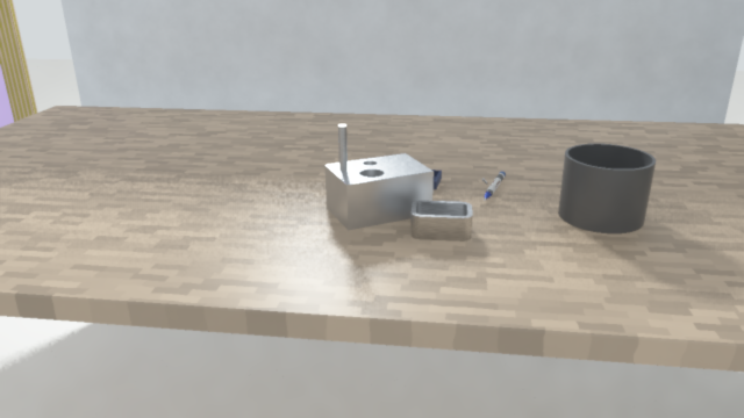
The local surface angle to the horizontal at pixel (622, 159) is 90 degrees.
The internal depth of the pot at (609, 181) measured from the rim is 8.1 centimeters.
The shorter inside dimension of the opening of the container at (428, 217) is 4.0 centimeters.
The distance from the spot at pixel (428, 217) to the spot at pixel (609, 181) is 22.0 centimeters.
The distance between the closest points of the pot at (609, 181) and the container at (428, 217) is 12.4 centimeters.
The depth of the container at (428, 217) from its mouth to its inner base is 2.5 centimeters.
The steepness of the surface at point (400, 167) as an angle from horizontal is 0 degrees.
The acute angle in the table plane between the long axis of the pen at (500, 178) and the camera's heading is 24 degrees.
